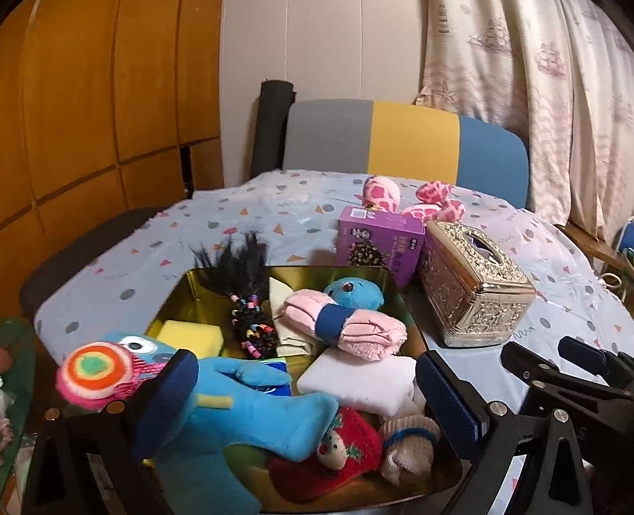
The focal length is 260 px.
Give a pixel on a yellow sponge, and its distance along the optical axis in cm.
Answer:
[192,338], 23.7 cm

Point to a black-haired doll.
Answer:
(239, 270)

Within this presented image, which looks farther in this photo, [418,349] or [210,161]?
[210,161]

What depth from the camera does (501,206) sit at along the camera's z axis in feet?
2.295

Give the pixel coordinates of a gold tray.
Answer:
[407, 318]

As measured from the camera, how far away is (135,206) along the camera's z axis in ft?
2.813

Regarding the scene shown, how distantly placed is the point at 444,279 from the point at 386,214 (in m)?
0.125

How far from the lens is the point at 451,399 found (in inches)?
2.91

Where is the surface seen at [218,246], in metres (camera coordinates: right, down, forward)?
(-0.194, -0.024, 0.492)

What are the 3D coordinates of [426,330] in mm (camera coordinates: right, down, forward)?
(143, 93, 310)

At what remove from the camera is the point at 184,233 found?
1.786 feet

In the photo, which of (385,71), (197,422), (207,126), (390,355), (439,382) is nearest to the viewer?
(439,382)

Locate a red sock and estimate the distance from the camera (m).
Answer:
(329, 457), 0.148 m

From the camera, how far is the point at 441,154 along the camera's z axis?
0.929 m

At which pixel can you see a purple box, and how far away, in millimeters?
(377, 241), 345 millimeters

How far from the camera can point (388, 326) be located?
20.8 centimetres

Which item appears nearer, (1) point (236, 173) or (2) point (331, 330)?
(2) point (331, 330)

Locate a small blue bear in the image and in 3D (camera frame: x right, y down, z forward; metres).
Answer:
(352,293), at (0.037, 0.037, 0.267)

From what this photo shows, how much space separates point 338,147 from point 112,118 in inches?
36.27

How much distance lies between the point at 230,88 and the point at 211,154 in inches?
16.62

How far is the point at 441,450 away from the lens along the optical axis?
14.5cm

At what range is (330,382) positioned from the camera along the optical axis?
0.670 ft

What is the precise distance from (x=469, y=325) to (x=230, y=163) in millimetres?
1544
